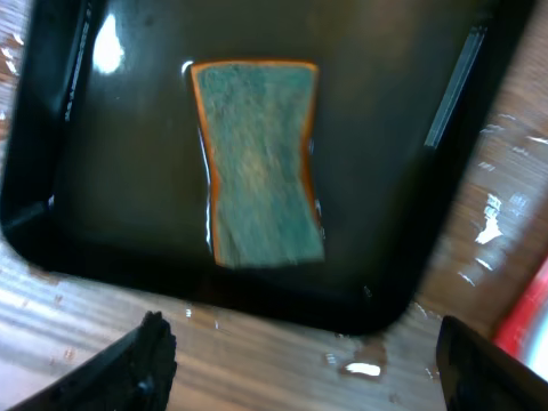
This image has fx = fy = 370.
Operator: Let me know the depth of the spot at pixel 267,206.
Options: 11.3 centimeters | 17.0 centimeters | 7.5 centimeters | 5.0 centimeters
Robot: 17.0 centimeters
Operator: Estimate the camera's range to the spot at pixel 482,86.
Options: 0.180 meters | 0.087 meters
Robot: 0.180 meters
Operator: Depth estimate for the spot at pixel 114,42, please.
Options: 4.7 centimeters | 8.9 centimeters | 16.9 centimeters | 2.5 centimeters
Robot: 16.9 centimeters
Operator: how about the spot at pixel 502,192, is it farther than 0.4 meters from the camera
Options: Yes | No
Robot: No
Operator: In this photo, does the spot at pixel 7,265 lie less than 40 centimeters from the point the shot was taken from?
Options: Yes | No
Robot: Yes
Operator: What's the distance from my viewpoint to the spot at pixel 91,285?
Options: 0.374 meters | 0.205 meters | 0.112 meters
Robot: 0.205 meters
